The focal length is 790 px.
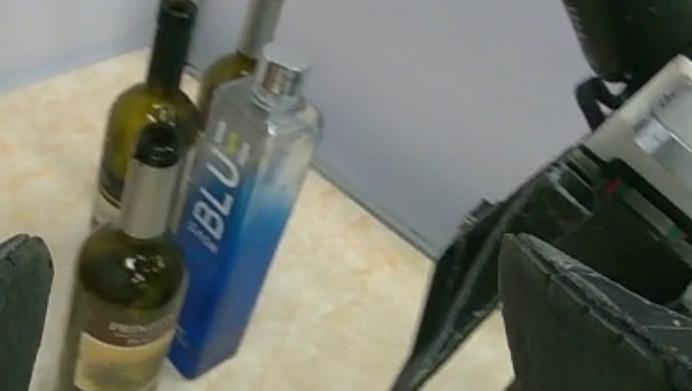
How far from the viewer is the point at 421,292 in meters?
0.844

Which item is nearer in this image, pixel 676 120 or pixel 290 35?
pixel 676 120

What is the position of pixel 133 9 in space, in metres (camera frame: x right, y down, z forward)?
(-0.278, -0.242, 0.987)

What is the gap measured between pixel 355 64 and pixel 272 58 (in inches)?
17.87

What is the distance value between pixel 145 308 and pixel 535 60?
504 mm

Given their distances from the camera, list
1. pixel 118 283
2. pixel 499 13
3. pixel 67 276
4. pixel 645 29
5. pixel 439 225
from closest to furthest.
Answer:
pixel 645 29
pixel 118 283
pixel 67 276
pixel 499 13
pixel 439 225

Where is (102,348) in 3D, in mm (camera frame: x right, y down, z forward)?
(-158, 99, 500)

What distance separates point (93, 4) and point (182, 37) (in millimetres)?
432

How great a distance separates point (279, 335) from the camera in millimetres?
736

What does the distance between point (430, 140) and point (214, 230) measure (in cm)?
41.1

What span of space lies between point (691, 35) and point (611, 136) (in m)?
0.083

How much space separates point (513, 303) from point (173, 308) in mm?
387

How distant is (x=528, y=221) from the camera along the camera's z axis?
289 mm

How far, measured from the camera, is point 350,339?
762 millimetres

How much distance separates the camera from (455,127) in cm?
89.7

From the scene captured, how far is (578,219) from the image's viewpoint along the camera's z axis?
0.915 feet

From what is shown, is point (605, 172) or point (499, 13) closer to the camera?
point (605, 172)

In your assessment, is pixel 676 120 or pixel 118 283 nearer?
pixel 676 120

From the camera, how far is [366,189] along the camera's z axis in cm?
100.6

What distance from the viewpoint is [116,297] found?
47.6 centimetres

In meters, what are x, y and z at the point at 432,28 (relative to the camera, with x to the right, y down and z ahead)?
(0.093, -0.185, 0.866)

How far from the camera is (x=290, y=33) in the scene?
0.984 meters

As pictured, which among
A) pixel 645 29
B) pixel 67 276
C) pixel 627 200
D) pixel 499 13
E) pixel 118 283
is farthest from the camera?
pixel 499 13
